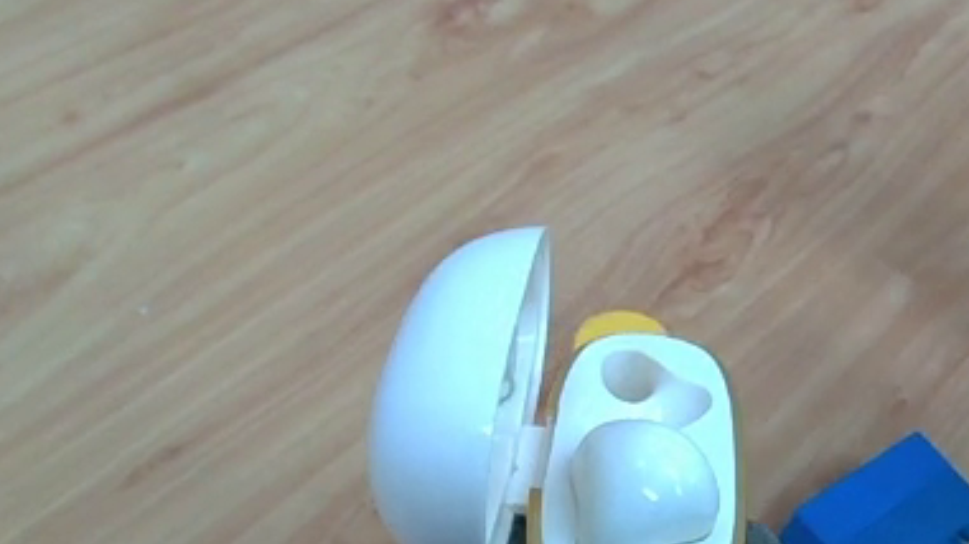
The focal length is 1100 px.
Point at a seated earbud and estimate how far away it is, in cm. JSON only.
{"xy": [644, 476], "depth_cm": 10.8}
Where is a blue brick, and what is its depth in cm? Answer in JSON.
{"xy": [891, 522], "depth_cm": 38.2}
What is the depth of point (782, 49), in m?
0.584
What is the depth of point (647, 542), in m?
0.107
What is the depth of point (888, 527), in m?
0.380
